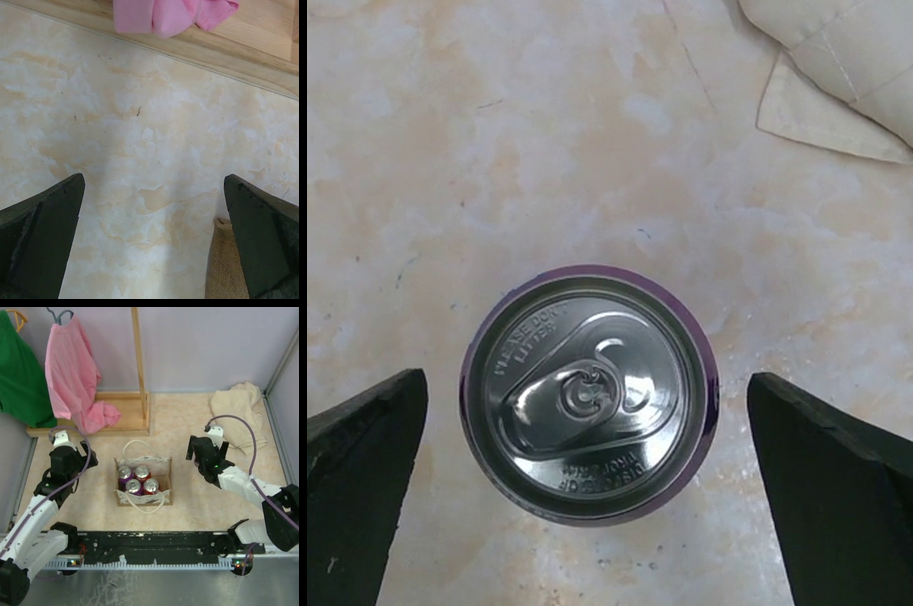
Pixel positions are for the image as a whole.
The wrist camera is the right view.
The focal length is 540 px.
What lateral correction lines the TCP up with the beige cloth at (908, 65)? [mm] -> right by 128 millimeters
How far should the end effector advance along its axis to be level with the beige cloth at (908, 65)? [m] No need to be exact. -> about 0.14 meters
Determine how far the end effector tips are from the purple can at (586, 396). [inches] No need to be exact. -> about 1 inch
